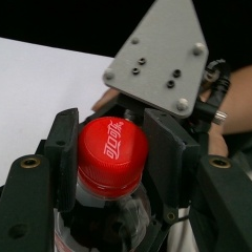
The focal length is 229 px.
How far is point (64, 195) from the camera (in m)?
0.08
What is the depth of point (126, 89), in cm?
13.1
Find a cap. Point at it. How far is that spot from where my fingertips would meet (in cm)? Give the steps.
Where the fingertips would meet: pixel (115, 130), depth ≈ 11.2 cm
Cap: pixel (111, 150), depth ≈ 9.5 cm
Ahead = object depth - fingertip depth = 9.5 - 11.2 = -1.7 cm
Right of the fingertips ≈ -0.3 cm
Down from the fingertips ≈ 0.8 cm
Total distance = sqrt(ahead^2 + right^2 + down^2) = sqrt((-1.7)^2 + (-0.3)^2 + 0.8^2) = 1.9 cm
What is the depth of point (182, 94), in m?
0.12
